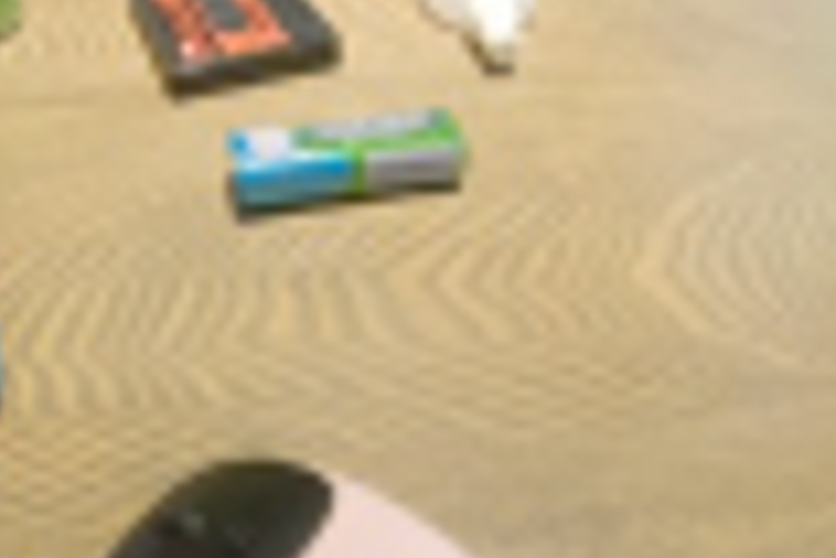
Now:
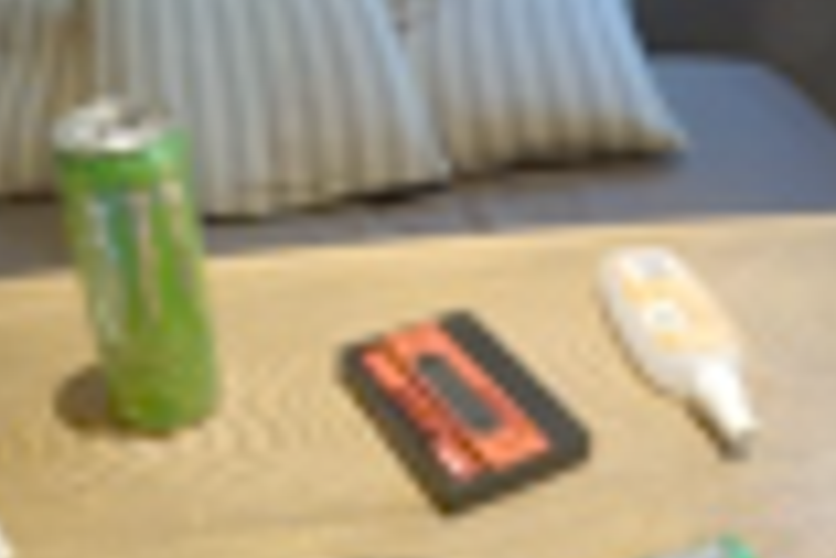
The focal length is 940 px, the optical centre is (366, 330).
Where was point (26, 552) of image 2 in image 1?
out of view
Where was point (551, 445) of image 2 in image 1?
[293, 42]
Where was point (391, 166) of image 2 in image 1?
out of view
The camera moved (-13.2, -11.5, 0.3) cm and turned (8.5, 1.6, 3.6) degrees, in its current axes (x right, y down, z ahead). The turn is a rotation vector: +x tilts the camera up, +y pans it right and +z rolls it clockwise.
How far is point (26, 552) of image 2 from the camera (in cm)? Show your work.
In image 1: out of view, so can't triangulate
Depth by eye: about 38.5 cm
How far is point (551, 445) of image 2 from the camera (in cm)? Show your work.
In image 1: (293, 42)
Lens distortion: too large to triangulate
Depth by eye: about 40.9 cm
